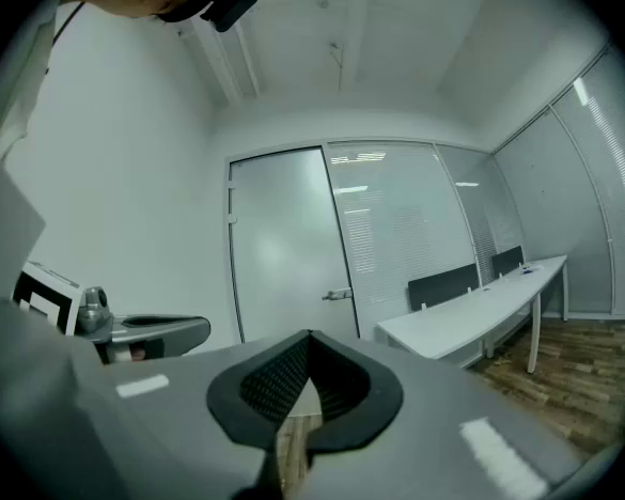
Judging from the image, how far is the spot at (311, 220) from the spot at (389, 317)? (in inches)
Roughly 36.6 inches.
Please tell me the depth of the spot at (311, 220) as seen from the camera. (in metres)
1.214 metres, roughly.
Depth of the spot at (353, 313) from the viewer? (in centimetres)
It's about 108.2 centimetres away.
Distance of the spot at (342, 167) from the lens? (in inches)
51.0 inches or so.
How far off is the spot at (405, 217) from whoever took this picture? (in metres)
1.200 metres.
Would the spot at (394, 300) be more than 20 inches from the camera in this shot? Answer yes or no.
Yes.
